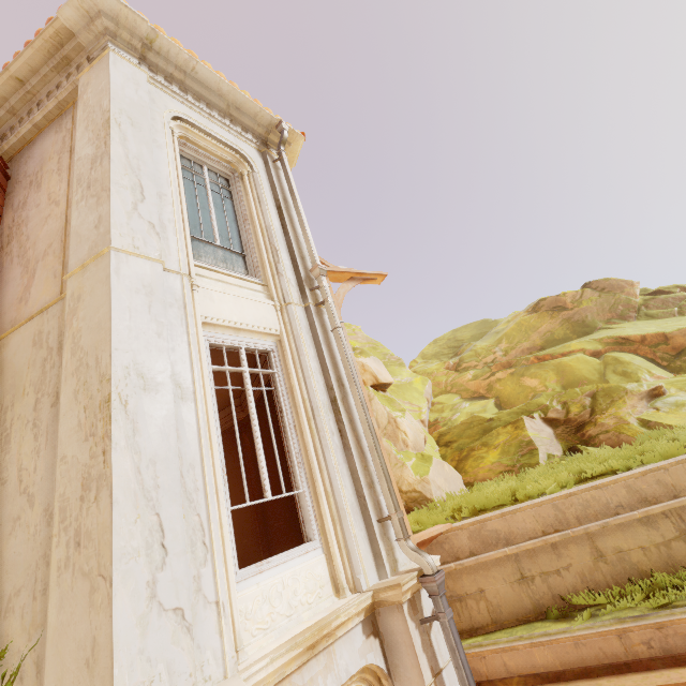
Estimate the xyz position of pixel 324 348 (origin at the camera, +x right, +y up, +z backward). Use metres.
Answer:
(-0.29, -0.09, -5.22)

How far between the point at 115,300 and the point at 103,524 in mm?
1952

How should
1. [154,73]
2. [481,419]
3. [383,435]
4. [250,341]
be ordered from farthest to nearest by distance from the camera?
[481,419], [383,435], [154,73], [250,341]

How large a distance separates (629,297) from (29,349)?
21808 mm

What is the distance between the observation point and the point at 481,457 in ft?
33.1

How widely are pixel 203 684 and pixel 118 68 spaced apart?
734cm

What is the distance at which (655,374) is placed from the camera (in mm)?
11773

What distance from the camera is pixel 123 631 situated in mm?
2250

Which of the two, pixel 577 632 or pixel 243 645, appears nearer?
pixel 243 645

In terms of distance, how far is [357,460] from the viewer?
4.55m

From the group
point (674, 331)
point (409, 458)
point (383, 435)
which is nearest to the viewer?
point (409, 458)

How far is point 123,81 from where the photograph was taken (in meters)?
4.96

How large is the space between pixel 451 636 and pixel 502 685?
98.2 inches

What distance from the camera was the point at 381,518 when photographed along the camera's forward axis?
4.35 metres

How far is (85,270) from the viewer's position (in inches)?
142

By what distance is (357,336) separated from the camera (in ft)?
66.9

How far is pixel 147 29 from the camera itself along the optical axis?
5.36 metres

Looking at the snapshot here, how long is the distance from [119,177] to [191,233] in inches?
49.2

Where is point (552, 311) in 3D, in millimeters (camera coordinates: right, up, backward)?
(11197, 1690, -18328)

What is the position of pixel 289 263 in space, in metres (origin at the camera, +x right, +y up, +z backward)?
(-0.91, 1.37, -5.88)

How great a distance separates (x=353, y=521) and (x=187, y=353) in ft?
9.06

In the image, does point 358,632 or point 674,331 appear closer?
point 358,632

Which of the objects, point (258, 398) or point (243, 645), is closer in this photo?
point (243, 645)
